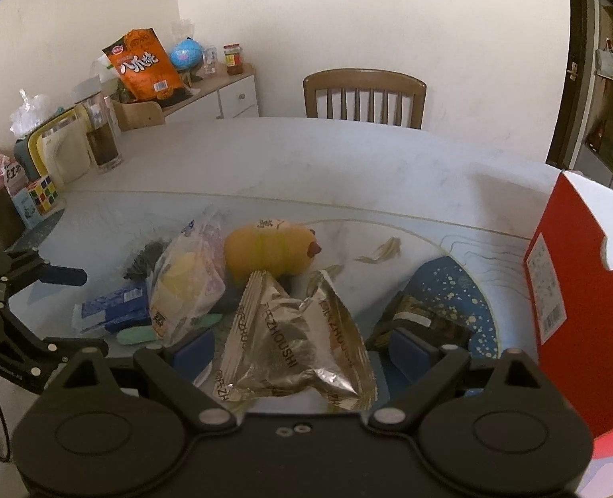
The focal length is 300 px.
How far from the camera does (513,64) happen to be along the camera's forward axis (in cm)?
75.6

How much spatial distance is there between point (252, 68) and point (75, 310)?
1.202 m

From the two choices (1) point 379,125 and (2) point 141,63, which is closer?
(1) point 379,125

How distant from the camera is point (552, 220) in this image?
0.636 feet

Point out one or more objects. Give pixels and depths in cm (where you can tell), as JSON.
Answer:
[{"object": "silver foil bag", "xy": [294, 340], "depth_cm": 17.1}, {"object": "red box", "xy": [569, 293]}, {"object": "yellow plush toy", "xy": [270, 249], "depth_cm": 22.4}, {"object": "glass jar", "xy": [101, 137]}, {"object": "side cabinet", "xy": [214, 89], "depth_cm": 86.8}, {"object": "dark packet", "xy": [421, 320], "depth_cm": 18.2}]

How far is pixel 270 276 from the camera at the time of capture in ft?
0.695

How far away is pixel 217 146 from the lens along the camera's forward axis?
0.495 meters

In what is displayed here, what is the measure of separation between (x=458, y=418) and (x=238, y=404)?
0.524 ft

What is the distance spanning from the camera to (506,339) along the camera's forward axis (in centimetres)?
19.2

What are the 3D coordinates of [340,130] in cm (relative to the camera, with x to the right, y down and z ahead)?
(6.3, -21.8, 51.2)

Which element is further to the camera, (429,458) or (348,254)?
(348,254)

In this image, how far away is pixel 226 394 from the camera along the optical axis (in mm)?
177

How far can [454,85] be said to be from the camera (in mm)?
910

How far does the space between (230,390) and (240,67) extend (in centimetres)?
123.6

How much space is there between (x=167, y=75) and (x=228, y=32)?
0.578 metres

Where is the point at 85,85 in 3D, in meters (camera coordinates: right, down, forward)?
(-0.403, -0.308, 0.368)

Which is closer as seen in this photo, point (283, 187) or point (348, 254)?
point (348, 254)

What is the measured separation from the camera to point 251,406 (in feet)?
0.565
